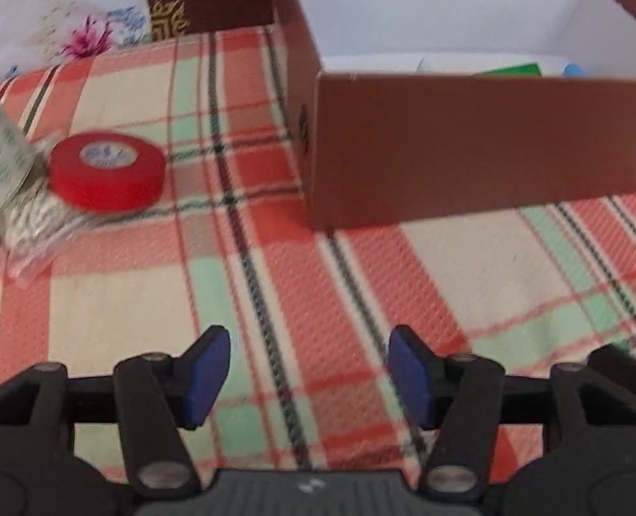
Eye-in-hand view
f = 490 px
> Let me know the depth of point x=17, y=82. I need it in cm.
approximately 36.2 cm
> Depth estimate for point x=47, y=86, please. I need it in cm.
approximately 35.2 cm
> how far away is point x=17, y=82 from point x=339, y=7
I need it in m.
approximately 0.296 m
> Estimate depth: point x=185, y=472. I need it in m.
approximately 0.063 m
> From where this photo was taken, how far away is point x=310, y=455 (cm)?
approximately 19.0 cm
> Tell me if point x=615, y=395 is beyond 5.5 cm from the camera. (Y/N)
Y
